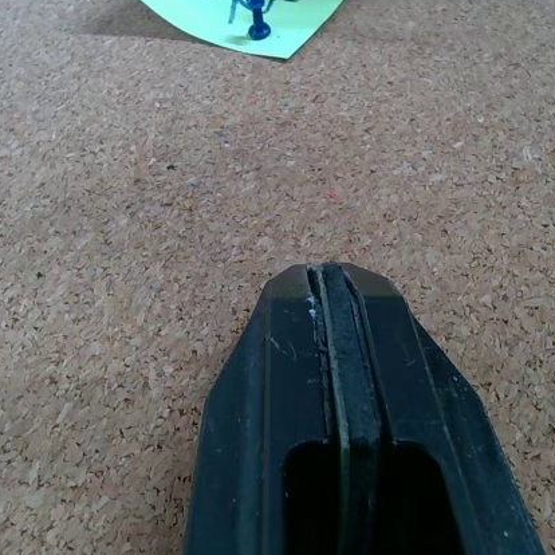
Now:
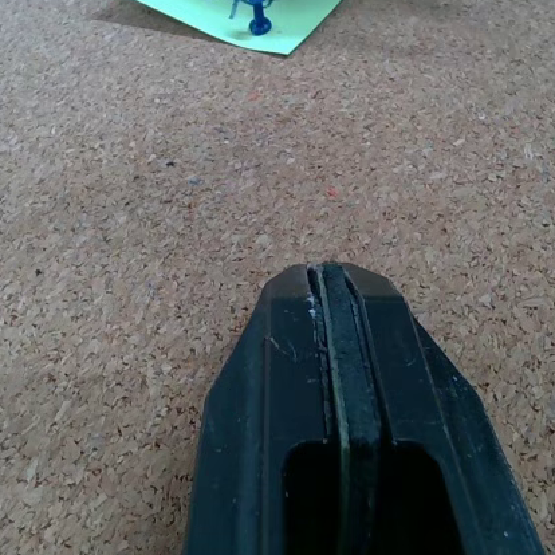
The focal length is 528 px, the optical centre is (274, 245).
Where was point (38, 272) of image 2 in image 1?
[39, 275]
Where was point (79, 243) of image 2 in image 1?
[80, 246]
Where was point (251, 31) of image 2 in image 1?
[250, 36]
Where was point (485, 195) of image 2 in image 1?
[485, 196]
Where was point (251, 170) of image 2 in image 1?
[251, 173]
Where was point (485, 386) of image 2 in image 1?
[488, 386]
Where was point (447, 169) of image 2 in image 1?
[446, 171]
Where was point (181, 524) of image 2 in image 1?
[183, 526]
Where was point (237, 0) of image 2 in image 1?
[236, 2]
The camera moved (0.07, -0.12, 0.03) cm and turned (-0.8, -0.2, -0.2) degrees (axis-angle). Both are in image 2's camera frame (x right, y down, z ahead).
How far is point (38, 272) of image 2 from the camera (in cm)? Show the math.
In image 1: (39, 275)
Lens distortion: small
Without the rotation = (39, 275) rotated by (0.8, 0.2, 0.2) degrees = (41, 267)
Parallax in y = 267 − 272 = -5 px, too small to triangulate
Estimated depth ≈ 11.9 cm
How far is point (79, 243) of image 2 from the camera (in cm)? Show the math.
In image 1: (80, 246)
Lens distortion: small
Without the rotation = (80, 246) rotated by (0.8, 0.2, 0.2) degrees = (82, 238)
Parallax in y = 238 − 243 = -5 px, too small to triangulate
Estimated depth ≈ 12.3 cm
